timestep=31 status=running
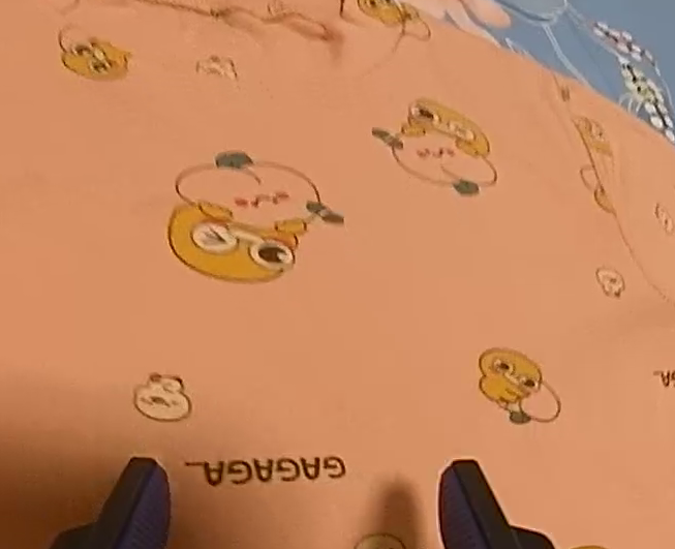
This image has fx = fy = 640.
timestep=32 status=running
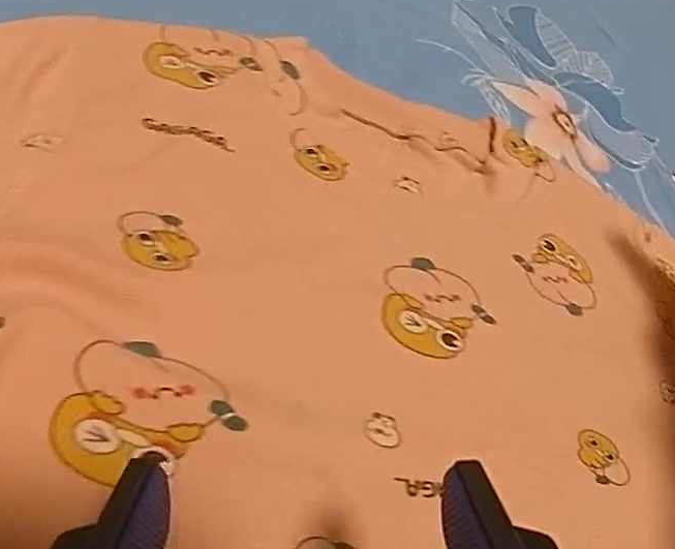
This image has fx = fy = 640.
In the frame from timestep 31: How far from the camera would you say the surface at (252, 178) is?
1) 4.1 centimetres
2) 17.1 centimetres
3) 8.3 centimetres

2) 17.1 centimetres

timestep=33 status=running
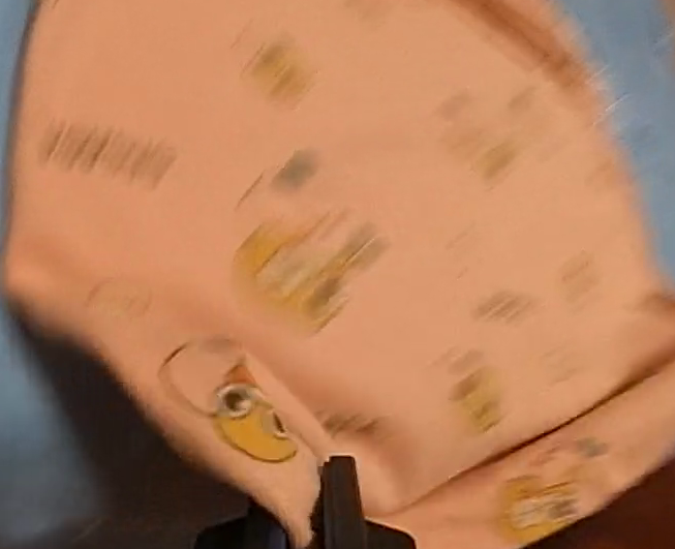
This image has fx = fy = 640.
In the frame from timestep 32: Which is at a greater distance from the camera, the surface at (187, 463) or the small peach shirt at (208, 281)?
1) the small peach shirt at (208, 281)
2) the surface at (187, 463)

1) the small peach shirt at (208, 281)

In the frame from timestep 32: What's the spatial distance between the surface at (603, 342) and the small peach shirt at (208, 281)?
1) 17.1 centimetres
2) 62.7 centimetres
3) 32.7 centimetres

1) 17.1 centimetres

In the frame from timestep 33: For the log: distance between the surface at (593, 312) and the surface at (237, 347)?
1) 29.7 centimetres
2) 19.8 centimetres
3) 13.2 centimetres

2) 19.8 centimetres

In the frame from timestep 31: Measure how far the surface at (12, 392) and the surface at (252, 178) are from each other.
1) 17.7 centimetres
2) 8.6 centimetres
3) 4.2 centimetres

2) 8.6 centimetres

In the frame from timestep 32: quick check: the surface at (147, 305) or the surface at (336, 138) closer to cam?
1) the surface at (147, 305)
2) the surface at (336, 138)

1) the surface at (147, 305)

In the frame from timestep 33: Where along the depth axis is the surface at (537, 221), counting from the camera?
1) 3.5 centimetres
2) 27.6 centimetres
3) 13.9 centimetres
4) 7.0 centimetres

2) 27.6 centimetres

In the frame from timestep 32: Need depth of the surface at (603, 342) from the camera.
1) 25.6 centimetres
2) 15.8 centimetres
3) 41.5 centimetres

1) 25.6 centimetres

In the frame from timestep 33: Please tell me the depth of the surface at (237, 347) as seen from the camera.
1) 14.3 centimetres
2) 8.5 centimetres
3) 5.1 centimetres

1) 14.3 centimetres

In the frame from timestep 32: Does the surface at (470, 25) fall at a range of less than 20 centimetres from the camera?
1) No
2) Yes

1) No

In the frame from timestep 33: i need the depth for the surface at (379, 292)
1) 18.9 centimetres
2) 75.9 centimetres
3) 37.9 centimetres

1) 18.9 centimetres

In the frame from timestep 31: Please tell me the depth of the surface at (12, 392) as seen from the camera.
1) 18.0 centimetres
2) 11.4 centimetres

2) 11.4 centimetres

